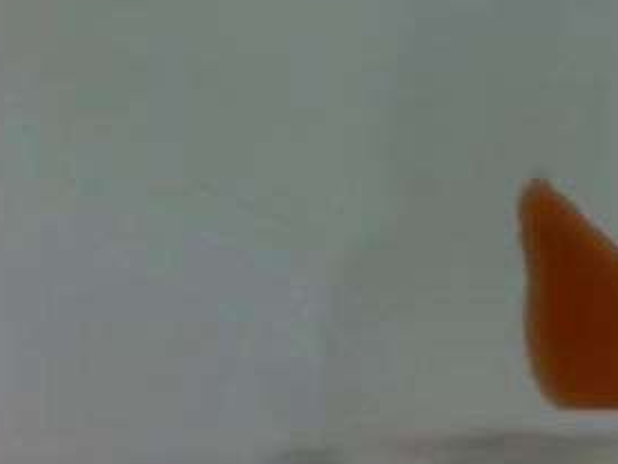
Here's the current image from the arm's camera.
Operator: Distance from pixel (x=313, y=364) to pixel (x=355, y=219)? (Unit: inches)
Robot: approx. 1.1 inches
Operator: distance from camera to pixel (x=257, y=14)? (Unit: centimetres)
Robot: approx. 27.2 centimetres
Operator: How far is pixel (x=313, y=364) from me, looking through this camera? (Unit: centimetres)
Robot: approx. 24.7 centimetres
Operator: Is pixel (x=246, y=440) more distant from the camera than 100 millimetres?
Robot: yes
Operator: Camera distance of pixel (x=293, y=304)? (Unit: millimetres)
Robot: approx. 252 millimetres
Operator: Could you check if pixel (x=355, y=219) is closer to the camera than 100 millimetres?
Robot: no
